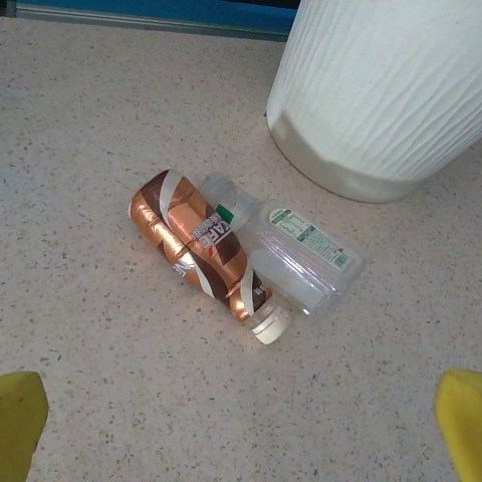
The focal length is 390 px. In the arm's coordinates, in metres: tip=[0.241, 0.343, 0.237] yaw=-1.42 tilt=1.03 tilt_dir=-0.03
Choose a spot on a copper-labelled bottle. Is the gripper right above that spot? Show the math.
Copper-labelled bottle: at (202, 246)
Spot straight below the gripper: (150, 450)
Offset right in the picture ≈ 0.021 m
Offset up in the picture ≈ 0.139 m
Picture right, in the arm's axes = (cos(yaw), sin(yaw)) = (cos(-1.42), sin(-1.42)) = (0.150, -0.989)
Picture up, in the arm's axes = (-sin(yaw), cos(yaw)) = (0.989, 0.150)
Move = offset right × picture right + offset up × picture up = 0.021 × (0.150, -0.989) + 0.139 × (0.989, 0.150) = (0.141, 0.000) m
New position = tip + move = (0.241, 0.343) + (0.141, 0.000) = (0.382, 0.343) m
Length of the move = √(0.141² + 0.000²) = 0.141 m
Lined up (within 0.02 m)? 0.141 ≥ 0.02, so no
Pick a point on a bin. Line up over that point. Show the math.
Bin: at (403, 90)
Spot straight below the gripper: (150, 450)
Offset right in the picture ≈ 0.162 m
Offset up in the picture ≈ 0.252 m
Picture right, in the arm's axes = (cos(yaw), sin(yaw)) = (cos(-1.42), sin(-1.42)) = (0.150, -0.989)
Picture up, in the arm's axes = (-sin(yaw), cos(yaw)) = (0.989, 0.150)
Move = offset right × picture right + offset up × picture up = 0.162 × (0.150, -0.989) + 0.252 × (0.989, 0.150) = (0.274, -0.122) m
New position = tip + move = (0.241, 0.343) + (0.274, -0.122) = (0.515, 0.221) m
Length of the move = √(0.274² + (-0.122)²) = 0.300 m
Lined up to begin with (within 0.02 m)? 0.300 ≥ 0.02, so no
